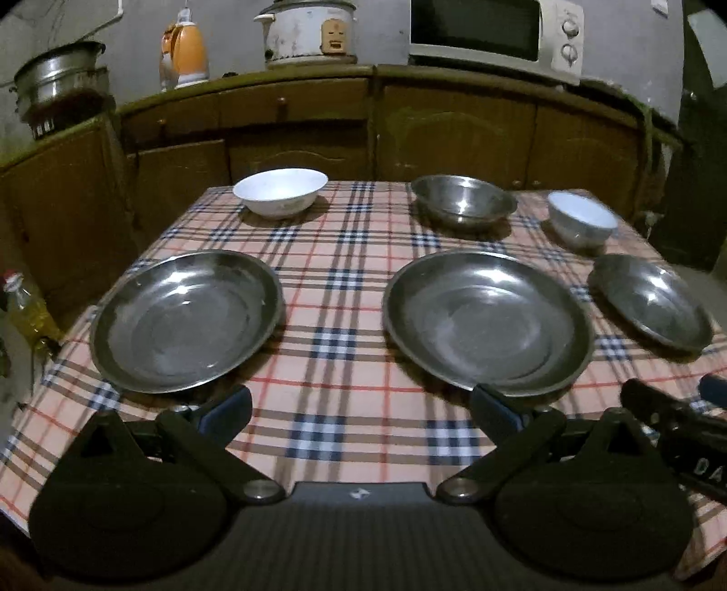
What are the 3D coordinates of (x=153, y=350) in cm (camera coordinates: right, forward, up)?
(-21.3, 29.8, -4.1)

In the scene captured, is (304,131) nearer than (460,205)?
No

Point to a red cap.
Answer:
(9, 275)

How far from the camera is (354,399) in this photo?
269mm

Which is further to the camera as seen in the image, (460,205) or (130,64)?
(130,64)

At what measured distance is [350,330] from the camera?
332 mm

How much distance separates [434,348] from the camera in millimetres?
307

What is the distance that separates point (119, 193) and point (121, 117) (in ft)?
0.818

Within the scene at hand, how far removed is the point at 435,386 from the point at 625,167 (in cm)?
89.4

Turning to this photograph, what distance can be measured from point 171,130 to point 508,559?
1033 millimetres

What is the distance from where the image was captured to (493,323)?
33.3 centimetres

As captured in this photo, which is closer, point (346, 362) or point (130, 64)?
point (346, 362)

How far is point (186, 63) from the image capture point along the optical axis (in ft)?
2.316

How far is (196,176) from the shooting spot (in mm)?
817

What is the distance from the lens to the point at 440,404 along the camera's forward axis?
261 millimetres

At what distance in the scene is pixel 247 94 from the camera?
2.176 feet

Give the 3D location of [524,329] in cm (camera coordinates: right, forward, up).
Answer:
(16.9, 32.3, -1.9)

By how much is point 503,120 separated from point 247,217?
0.622 meters
